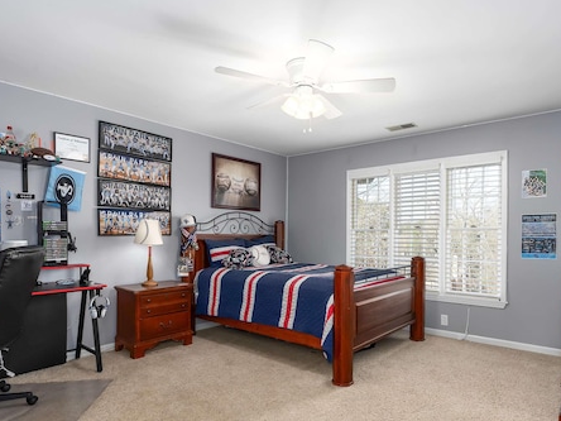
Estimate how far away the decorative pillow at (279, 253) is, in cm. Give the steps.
Edges: (270, 261), (293, 261)
True span ≈ 32.6 cm
Span in the image = 293 − 270 = 23 px
Focal length ≈ 380 px
Distance from the camera = focal length × true span / span in the image = 380 × 32.6 / 23 = 538.6 cm
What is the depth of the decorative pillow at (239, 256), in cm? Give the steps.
Edges: (221, 260), (253, 260)
True span ≈ 38.2 cm
Span in the image = 253 − 221 = 32 px
Distance from the camera = focal length × true span / span in the image = 380 × 38.2 / 32 = 453.6 cm
